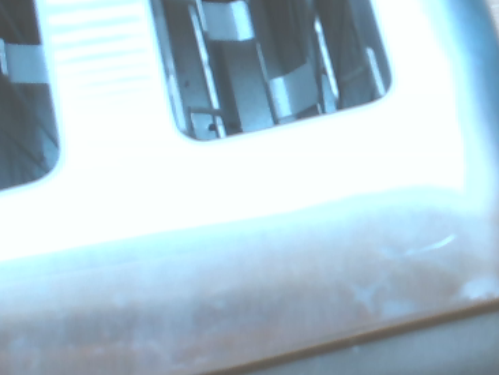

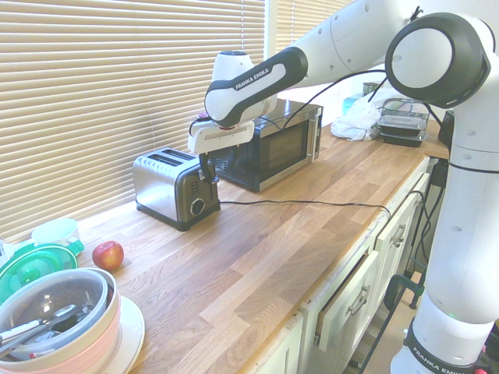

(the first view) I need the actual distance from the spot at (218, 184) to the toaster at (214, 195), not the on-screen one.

0.2 centimetres.

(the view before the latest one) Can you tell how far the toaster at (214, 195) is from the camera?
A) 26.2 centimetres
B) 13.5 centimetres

B)

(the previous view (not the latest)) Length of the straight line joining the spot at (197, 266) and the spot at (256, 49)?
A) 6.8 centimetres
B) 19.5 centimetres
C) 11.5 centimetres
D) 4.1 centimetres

C)

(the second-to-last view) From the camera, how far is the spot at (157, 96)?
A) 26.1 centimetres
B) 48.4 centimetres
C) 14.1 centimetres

C)

